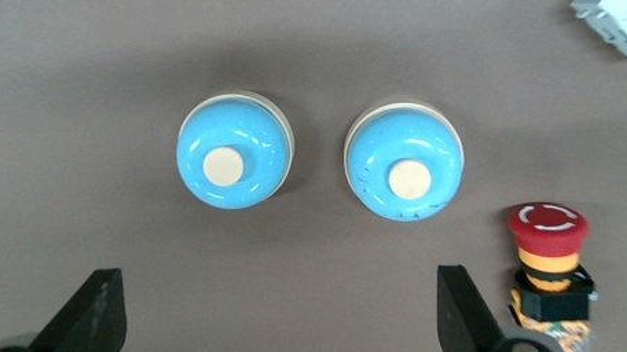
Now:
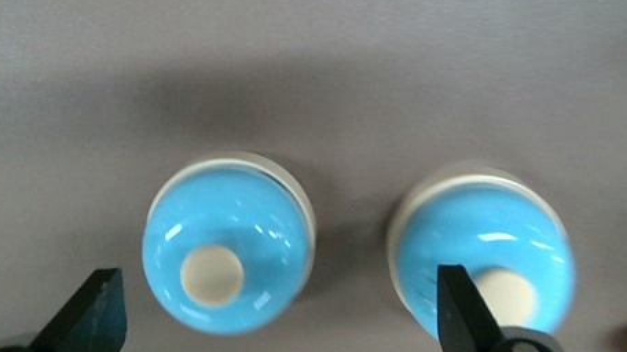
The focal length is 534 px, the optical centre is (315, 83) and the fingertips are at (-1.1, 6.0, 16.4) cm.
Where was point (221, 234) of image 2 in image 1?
[228, 142]
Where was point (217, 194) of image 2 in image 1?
[225, 117]
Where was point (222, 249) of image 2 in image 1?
[229, 150]
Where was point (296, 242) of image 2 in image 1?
[279, 147]
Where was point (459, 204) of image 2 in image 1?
[389, 121]
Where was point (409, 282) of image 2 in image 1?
[354, 173]
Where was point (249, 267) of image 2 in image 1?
[248, 162]
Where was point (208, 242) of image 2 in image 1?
[220, 146]
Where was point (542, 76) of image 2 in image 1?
[448, 35]
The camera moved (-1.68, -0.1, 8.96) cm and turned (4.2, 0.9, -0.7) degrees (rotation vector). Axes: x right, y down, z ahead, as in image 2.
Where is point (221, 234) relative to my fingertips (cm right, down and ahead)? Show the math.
In image 1: (228, 142)
Lens distortion: small
Corrected for the turn = (228, 142) rotated by (-4.2, -0.9, 0.7) degrees = (217, 181)
Shift in y = 181 - 234 = -53 px
Pixels from centre = 181 - 83 = 98 px
Depth = (focal length * move down - pixels from centre * move ahead) / shift = (534 * (-0.1) - 98 * 8.96) / (-53) = (-53.4 - 878.08) / (-53) = -931.48 / (-53) = 17.6 cm
Right of the camera = (x - centre x) * depth / focal length = (221 - 315) * 17.6 / 534 = -3.1 cm
Down from the camera = (y - centre y) * depth / focal length = (234 - 83) * 17.6 / 534 = 5.0 cm
From the fingertips = (right, down, depth) - fingertips = (-3.1, 5.0, 17.6) - (-1.1, 6.0, 16.4) = (-2.0, -1.0, 1.2) cm
Between the fingers? maybe
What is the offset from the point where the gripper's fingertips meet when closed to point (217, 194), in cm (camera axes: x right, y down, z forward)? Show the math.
In image 1: (225, 117)
Lens distortion: small
Corrected for the turn = (225, 117) rotated by (-4.2, -0.9, 0.7) degrees = (215, 156)
Shift in y = 156 - 194 = -38 px
Pixels from centre = 156 - 83 = 73 px
Depth = (focal length * move down - pixels from centre * move ahead) / shift = (534 * (-0.1) - 73 * 8.96) / (-38) = (-53.4 - 654.08) / (-38) = -707.48 / (-38) = 18.6 cm
Right of the camera = (x - centre x) * depth / focal length = (217 - 315) * 18.6 / 534 = -3.4 cm
Down from the camera = (y - centre y) * depth / focal length = (194 - 83) * 18.6 / 534 = 3.9 cm
From the fingertips = (right, down, depth) - fingertips = (-3.4, 3.9, 18.6) - (-1.1, 6.0, 16.4) = (-2.3, -2.1, 2.2) cm
Between the fingers? no
